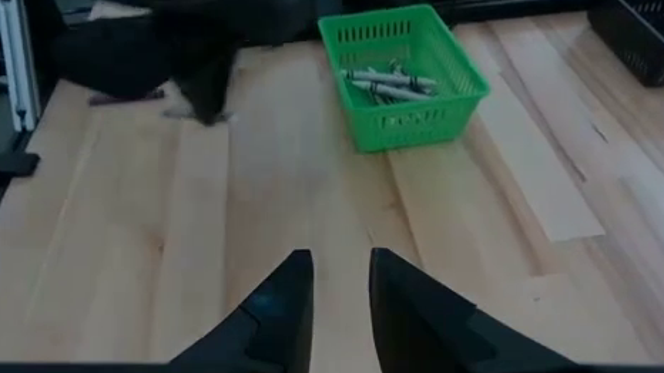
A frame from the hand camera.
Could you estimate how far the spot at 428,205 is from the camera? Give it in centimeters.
36.3 centimeters
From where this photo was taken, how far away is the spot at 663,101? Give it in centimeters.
44.0 centimeters
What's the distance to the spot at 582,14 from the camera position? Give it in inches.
21.7 inches
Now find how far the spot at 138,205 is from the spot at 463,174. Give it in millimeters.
267 millimeters
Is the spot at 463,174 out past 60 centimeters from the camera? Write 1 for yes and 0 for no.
0
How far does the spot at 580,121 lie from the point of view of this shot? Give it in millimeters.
425 millimeters
